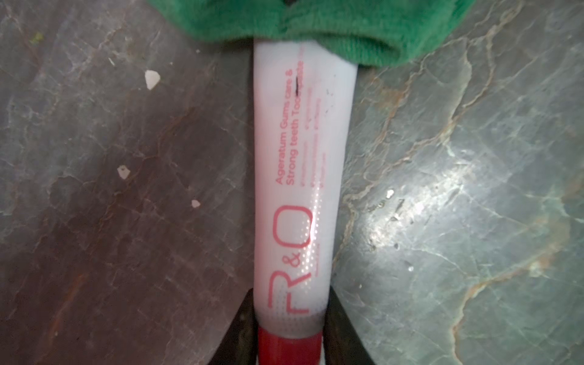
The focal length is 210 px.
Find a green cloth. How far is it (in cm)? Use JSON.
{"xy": [382, 46], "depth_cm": 7.9}
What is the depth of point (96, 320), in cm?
12.0
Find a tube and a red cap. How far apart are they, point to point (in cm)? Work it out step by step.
Tube: pixel (303, 78), depth: about 7.8 cm
Red cap: pixel (278, 351), depth: about 7.3 cm
Difference in the image plane: about 9.4 cm
Depth difference = 7.8 - 7.3 = 0.5 cm
Total distance = sqrt(difference in the image plane^2 + depth difference^2) = sqrt(9.4^2 + 0.5^2) = 9.4 cm
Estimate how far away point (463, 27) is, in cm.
8.6
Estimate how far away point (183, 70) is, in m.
0.102
